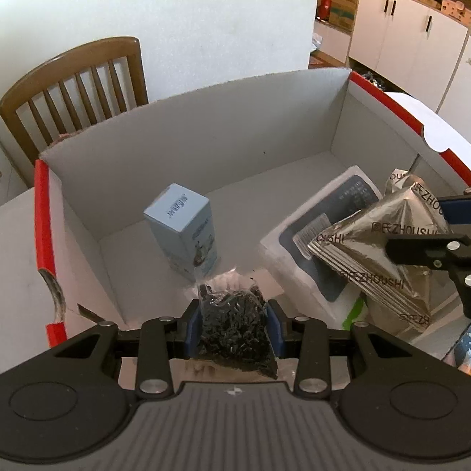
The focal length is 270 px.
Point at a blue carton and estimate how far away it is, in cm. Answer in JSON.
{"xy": [179, 216], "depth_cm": 15.7}
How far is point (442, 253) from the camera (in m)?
0.10
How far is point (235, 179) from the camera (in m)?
0.26
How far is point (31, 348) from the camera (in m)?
0.18
